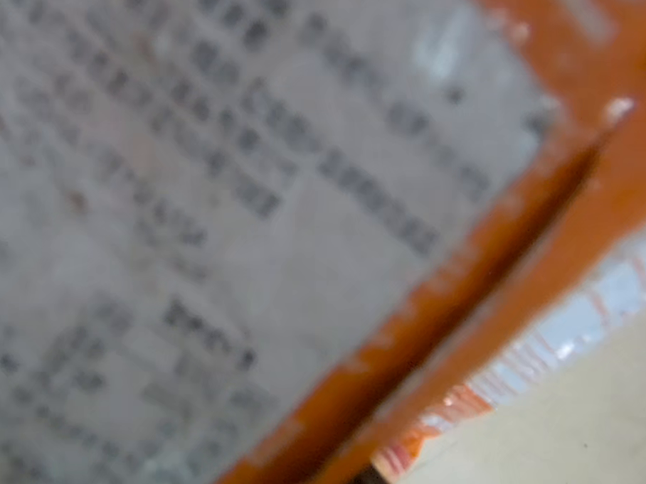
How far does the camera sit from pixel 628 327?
15.8 cm

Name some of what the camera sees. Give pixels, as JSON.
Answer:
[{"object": "orange packet", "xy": [147, 149]}]

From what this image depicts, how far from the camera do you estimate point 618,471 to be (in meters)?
0.204

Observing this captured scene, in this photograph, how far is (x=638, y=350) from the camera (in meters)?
0.166

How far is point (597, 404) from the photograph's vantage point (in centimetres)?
17.4

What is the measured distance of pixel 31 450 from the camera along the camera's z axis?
0.153ft
